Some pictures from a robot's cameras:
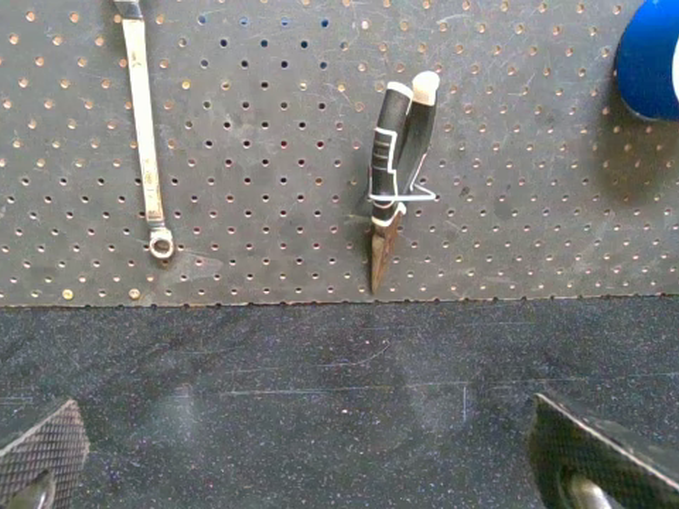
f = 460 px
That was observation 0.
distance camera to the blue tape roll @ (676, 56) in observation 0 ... 29.7 centimeters
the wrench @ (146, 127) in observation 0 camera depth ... 29.7 centimeters
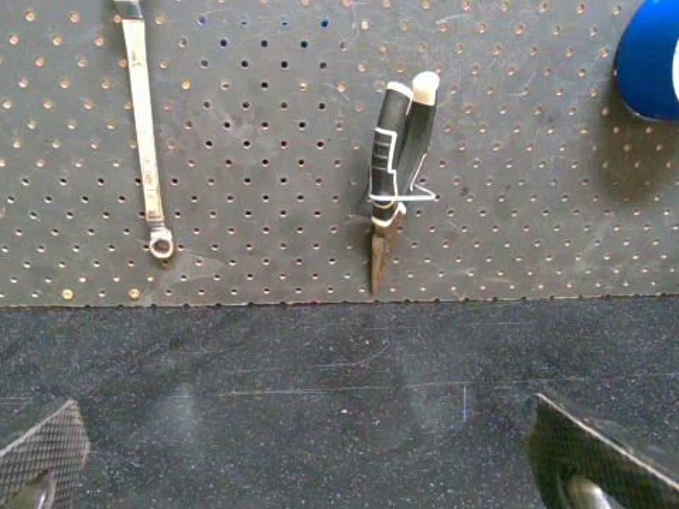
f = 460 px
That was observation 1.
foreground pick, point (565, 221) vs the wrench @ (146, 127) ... The wrench @ (146, 127)
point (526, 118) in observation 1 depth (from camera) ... 34.4 centimeters
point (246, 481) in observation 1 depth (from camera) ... 24.0 centimeters
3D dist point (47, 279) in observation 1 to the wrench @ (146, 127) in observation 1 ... 14.9 centimeters
